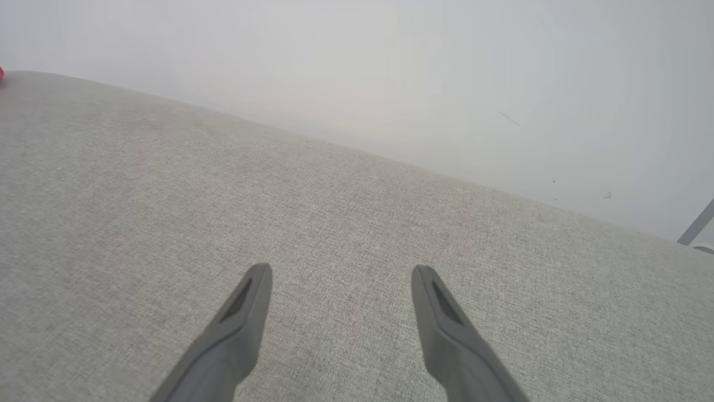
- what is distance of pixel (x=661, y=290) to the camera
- 23.3 cm.
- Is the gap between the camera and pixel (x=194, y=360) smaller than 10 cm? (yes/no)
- Yes.
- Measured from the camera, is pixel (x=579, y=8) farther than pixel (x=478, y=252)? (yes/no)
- Yes.
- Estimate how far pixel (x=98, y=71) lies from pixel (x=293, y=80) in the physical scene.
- 38.1 cm.
